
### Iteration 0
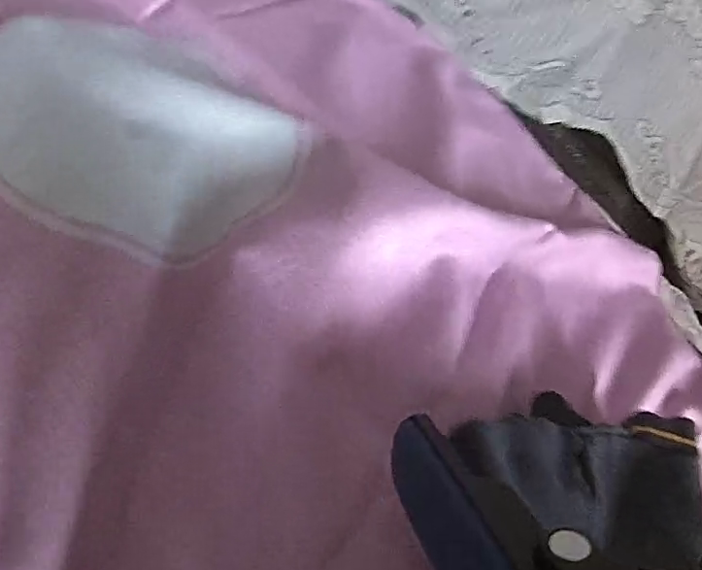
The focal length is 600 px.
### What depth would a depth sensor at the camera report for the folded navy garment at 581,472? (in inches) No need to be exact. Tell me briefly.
Maybe 8 inches.

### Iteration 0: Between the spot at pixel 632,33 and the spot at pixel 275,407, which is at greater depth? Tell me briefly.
It's the spot at pixel 632,33.

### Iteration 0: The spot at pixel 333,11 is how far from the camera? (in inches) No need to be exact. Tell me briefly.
The camera is 16 inches from the spot at pixel 333,11.


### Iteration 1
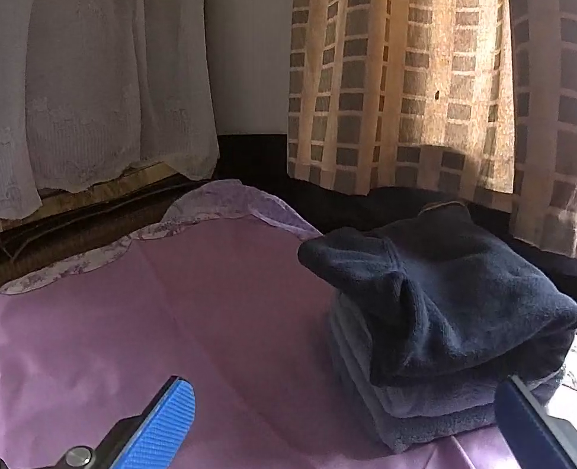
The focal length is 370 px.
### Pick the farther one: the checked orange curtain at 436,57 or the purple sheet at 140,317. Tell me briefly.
The checked orange curtain.

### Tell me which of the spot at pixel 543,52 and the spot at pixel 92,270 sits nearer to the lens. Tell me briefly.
The closer one is the spot at pixel 543,52.

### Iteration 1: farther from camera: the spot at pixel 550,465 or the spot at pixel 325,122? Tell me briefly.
The more distant is the spot at pixel 325,122.

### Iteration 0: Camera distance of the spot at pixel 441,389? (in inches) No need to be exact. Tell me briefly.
Its depth is about 9 inches.

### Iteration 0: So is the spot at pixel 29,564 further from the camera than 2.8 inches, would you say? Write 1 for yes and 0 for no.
1

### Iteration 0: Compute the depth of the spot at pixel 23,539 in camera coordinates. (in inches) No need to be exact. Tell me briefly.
Estimated at 5 inches.

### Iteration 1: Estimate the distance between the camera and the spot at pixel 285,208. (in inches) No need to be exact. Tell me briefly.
Approximately 27 inches.

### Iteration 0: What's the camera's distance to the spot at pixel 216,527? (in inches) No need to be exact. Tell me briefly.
I'd estimate 6 inches.

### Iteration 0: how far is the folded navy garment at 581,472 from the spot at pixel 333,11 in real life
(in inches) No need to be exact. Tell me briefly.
13 inches

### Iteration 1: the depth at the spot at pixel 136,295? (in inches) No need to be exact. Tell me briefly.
Roughly 17 inches from the viewpoint.

